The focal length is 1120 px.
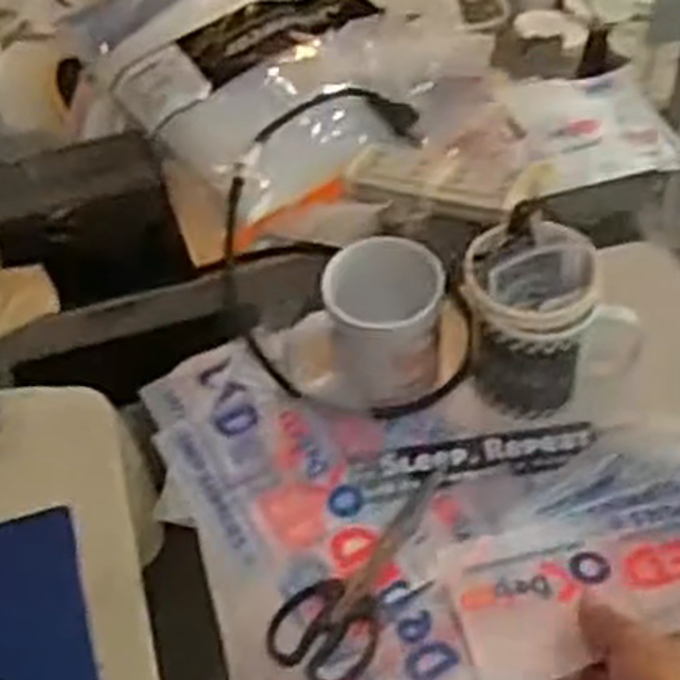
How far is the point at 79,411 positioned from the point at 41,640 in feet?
0.824

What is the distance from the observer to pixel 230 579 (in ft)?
2.350

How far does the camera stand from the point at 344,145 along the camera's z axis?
915 millimetres

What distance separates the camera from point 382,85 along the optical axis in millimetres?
956

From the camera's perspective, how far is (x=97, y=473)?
2.503 feet

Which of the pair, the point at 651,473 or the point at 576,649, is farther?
the point at 651,473

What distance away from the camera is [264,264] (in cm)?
85.3

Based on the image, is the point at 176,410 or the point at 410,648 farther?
the point at 176,410

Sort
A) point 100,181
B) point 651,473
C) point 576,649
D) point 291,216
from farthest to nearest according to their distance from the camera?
point 100,181 → point 291,216 → point 651,473 → point 576,649

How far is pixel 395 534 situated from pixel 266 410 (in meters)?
0.134

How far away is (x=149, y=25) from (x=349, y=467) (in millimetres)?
447

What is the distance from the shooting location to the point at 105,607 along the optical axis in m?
0.704

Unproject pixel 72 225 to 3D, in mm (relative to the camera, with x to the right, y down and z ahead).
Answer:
(-331, -142, 1385)

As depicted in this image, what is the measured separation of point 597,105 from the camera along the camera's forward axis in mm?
983

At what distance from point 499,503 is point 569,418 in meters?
0.093

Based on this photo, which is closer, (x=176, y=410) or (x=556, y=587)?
(x=556, y=587)

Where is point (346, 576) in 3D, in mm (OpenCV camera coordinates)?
(4, 149, 713)

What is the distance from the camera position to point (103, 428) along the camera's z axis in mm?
784

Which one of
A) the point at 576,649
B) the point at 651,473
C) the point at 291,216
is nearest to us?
the point at 576,649

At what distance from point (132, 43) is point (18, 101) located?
0.121 metres

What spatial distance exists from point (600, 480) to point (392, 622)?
16.5 cm

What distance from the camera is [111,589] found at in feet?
2.347

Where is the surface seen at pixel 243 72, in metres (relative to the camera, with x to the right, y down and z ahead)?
(-0.081, -0.225, 0.934)
